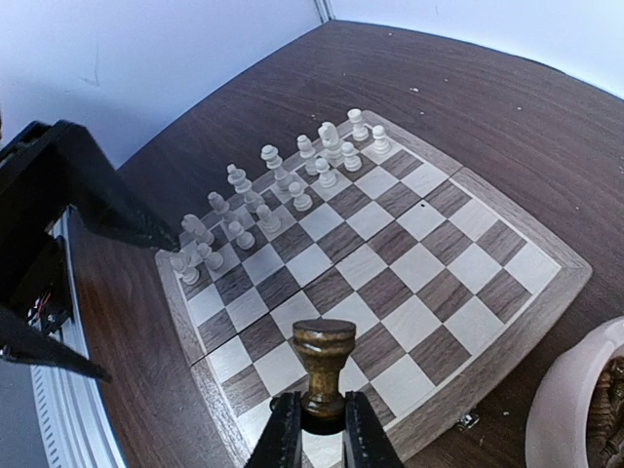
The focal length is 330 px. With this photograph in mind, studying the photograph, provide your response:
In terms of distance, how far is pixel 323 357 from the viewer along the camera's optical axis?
7.8 centimetres

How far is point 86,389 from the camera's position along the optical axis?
276mm

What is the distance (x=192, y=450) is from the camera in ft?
0.712

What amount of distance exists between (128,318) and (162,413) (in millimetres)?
124

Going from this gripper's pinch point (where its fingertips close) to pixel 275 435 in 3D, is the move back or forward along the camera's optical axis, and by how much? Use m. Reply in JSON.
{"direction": "back", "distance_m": 0.025}

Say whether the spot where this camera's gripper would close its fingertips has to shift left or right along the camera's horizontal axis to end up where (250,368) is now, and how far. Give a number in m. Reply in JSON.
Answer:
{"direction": "left", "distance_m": 0.050}

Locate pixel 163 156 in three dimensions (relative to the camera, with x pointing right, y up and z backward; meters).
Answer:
(-0.252, 0.123, -0.495)

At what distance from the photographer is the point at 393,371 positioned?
0.195m

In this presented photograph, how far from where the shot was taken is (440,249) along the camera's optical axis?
0.768ft

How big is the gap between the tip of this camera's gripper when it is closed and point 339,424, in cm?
1.6

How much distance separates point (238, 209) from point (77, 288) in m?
0.285

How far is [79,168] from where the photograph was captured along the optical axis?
122 millimetres

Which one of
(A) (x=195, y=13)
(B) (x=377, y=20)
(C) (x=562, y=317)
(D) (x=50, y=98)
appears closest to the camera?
(C) (x=562, y=317)

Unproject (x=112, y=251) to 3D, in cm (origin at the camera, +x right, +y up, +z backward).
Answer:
(-28.0, -2.7, -39.5)

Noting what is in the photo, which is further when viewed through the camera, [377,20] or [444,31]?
[377,20]

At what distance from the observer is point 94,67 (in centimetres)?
44.8

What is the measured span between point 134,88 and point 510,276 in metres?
0.650

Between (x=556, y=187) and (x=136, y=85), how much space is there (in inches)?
26.32

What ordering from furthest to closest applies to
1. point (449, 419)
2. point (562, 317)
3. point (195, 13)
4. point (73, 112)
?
point (195, 13) → point (73, 112) → point (562, 317) → point (449, 419)

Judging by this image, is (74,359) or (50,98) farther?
(50,98)

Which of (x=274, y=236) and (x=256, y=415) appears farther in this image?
(x=274, y=236)

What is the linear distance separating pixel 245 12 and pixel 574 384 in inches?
30.14

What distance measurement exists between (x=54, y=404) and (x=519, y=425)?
473 millimetres

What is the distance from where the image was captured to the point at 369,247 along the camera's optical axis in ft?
0.833

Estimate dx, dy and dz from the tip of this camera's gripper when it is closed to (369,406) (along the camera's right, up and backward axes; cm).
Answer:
(1.2, 0.8, 1.4)

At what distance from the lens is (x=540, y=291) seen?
7.50 inches

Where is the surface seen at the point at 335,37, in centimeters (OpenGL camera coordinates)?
(3.8, 38.3, -57.7)
